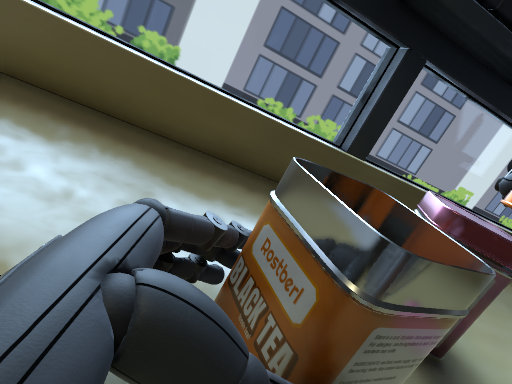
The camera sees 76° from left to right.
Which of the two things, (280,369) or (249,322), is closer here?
(280,369)

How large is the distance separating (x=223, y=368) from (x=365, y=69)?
1.522 m

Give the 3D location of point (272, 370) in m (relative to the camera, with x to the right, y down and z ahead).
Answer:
(0.006, 0.065, 0.121)

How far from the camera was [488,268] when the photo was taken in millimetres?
132

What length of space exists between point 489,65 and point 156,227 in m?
0.767

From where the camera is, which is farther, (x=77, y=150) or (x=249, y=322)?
(x=77, y=150)

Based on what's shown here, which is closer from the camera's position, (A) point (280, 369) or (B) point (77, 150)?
(A) point (280, 369)

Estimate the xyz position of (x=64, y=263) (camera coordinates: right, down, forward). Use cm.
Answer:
(-4.2, 1.6, 7.2)

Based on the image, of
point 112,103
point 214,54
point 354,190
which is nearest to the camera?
point 354,190

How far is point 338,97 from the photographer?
1437mm

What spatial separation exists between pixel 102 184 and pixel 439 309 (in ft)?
0.846

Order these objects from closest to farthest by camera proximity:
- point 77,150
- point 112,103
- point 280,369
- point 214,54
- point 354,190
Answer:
1. point 280,369
2. point 354,190
3. point 77,150
4. point 112,103
5. point 214,54

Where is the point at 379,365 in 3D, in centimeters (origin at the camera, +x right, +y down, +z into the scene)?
(4.6, 6.4, 12.1)

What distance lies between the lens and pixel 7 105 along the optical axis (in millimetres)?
328

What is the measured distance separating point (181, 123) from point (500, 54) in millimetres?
554

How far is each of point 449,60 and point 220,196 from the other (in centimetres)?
54.4

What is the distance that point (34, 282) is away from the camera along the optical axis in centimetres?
6.5

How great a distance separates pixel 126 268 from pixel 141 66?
403mm

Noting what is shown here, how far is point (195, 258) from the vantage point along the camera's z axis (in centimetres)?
17.9

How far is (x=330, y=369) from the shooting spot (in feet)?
0.363

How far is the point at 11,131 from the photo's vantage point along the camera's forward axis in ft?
0.938

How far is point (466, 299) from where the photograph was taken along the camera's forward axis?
12.3cm

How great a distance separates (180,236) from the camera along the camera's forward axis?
131 millimetres
